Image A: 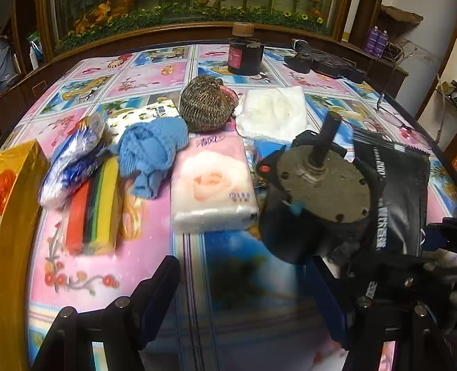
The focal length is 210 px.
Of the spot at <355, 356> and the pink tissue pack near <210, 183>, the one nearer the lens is the spot at <355, 356>.
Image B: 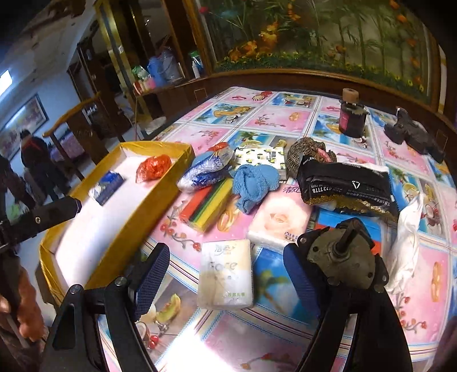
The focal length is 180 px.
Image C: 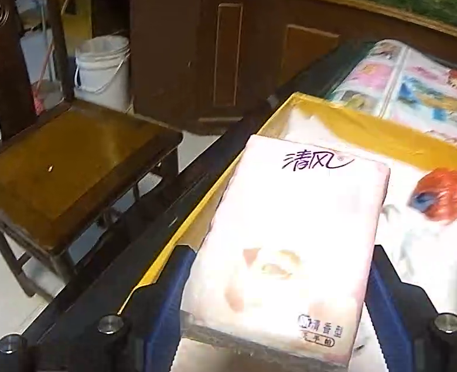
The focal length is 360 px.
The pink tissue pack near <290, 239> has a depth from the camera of 106 mm.
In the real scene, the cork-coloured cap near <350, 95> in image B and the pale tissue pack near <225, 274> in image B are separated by 350 mm, point to point.
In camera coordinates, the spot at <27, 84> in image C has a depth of 771 mm.
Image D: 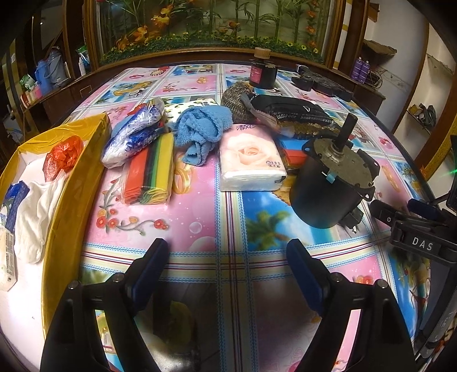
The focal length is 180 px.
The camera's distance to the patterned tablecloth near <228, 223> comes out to 136 mm.
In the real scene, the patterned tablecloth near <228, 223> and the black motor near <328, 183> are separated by 80 mm, point to point.
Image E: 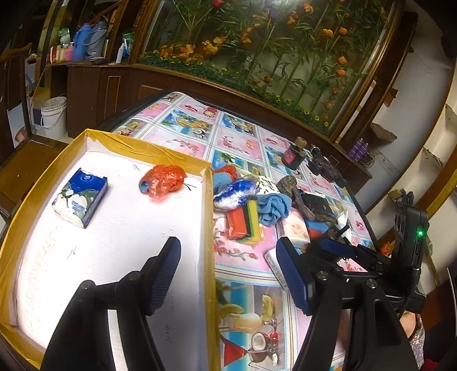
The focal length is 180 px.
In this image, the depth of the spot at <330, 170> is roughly 585 mm.
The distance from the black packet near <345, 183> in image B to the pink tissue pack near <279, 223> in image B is 77 mm.
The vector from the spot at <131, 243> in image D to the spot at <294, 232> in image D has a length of 132 mm.
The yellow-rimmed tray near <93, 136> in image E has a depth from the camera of 225 mm.
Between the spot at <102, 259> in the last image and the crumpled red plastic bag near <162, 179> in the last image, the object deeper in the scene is the crumpled red plastic bag near <162, 179> in the last image.
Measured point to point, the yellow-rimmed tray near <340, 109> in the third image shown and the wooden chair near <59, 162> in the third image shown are 646 mm apart.
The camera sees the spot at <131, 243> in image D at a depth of 119 mm.
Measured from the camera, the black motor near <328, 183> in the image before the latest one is 102 mm away.
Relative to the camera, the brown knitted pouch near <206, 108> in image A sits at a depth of 183 mm.
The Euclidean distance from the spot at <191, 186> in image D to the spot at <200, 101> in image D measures 127 mm.
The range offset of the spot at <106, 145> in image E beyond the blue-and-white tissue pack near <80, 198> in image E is 89 mm.
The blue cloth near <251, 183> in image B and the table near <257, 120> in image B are 257 mm apart.
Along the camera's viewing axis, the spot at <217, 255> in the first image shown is 131 mm out.
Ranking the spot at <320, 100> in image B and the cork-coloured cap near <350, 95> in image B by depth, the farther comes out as the spot at <320, 100> in image B.
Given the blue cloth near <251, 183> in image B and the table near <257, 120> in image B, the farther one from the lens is the table.
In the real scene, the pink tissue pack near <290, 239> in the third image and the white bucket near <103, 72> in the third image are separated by 1830 mm, point to point.
